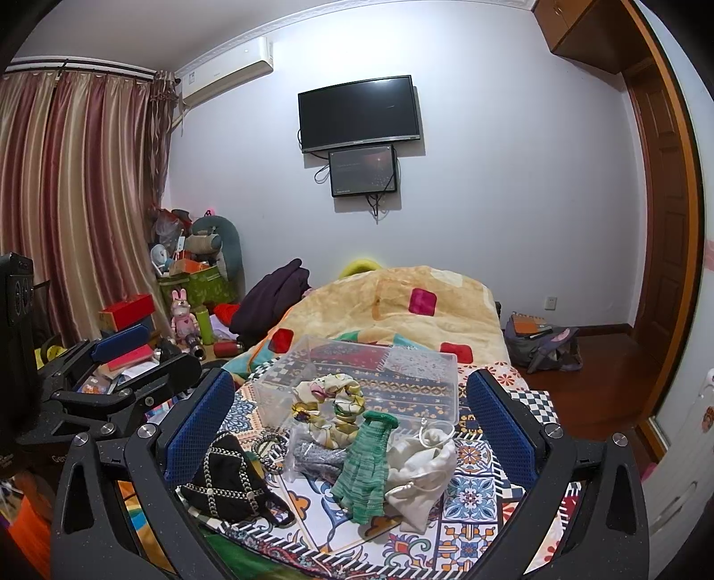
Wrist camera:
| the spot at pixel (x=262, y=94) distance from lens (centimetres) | 152.6 |
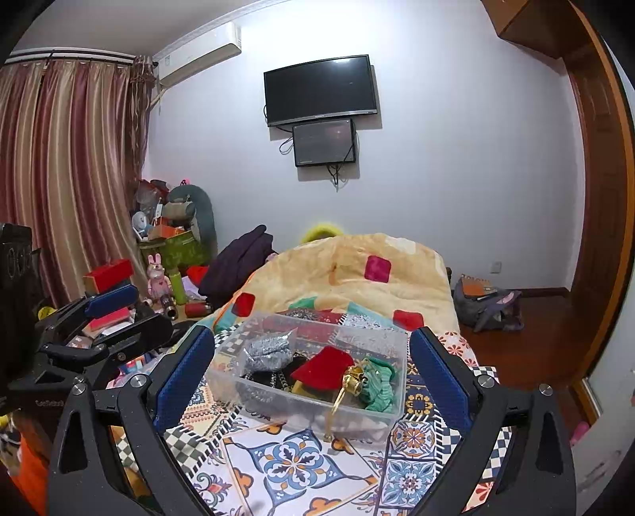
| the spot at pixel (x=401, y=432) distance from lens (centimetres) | 24.7 |
